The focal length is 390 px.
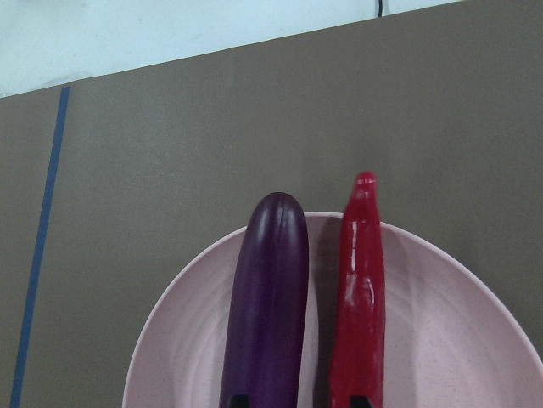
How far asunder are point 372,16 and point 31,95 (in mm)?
319

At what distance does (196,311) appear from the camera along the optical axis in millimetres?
248

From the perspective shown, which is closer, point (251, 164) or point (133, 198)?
point (251, 164)

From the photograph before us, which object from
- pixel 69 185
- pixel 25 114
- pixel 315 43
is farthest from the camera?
pixel 25 114

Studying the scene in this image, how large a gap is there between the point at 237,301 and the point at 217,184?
0.350 ft

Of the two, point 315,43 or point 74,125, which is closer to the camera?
point 315,43

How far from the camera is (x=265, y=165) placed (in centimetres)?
27.5

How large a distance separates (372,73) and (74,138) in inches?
10.06

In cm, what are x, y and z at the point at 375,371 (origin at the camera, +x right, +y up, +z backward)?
(5.1, -8.1, -19.4)

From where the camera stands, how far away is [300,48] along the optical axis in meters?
0.29

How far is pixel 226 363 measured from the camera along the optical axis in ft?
0.67

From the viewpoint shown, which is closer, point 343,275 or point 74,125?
point 343,275

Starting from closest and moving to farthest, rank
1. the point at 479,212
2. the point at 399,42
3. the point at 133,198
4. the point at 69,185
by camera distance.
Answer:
the point at 479,212
the point at 399,42
the point at 133,198
the point at 69,185

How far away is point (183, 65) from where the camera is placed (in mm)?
322

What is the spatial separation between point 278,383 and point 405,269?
89mm

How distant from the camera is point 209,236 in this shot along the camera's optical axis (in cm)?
27.7

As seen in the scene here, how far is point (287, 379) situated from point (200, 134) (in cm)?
18.6

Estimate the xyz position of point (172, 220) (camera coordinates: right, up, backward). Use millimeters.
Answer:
(-73, -10, -291)

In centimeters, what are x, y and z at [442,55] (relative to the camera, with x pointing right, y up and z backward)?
(10.8, 9.6, -25.1)

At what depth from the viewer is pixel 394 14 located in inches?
10.60

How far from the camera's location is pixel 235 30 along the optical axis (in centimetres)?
33.5

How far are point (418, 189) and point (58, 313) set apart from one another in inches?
11.00

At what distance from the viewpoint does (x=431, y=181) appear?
0.771ft
